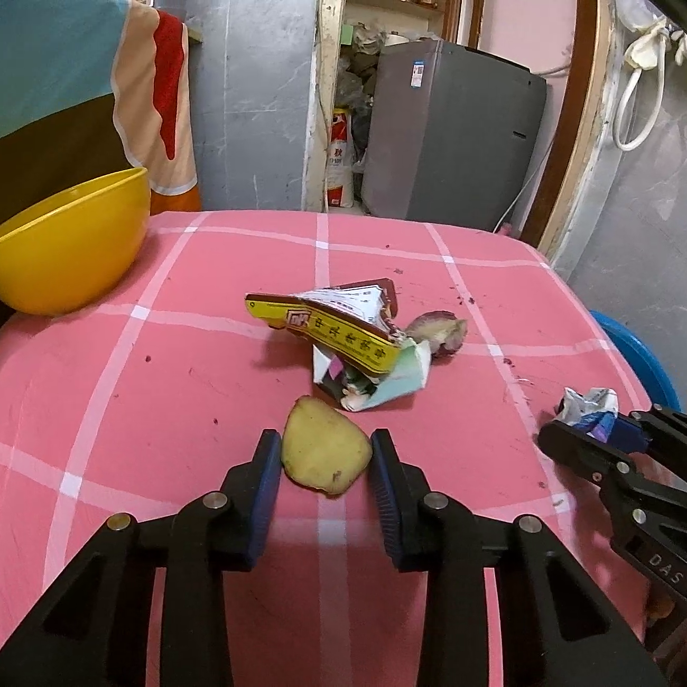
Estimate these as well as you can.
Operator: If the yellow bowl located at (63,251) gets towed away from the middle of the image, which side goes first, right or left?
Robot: left
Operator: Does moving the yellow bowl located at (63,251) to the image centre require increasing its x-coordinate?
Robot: yes
